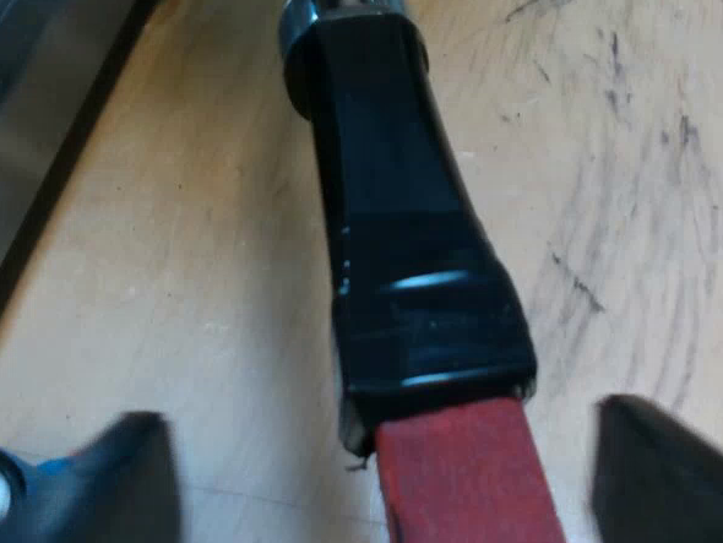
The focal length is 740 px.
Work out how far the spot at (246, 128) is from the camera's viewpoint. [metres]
0.271 meters
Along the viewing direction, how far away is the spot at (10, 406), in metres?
0.220 meters
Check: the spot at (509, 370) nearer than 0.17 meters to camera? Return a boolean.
True
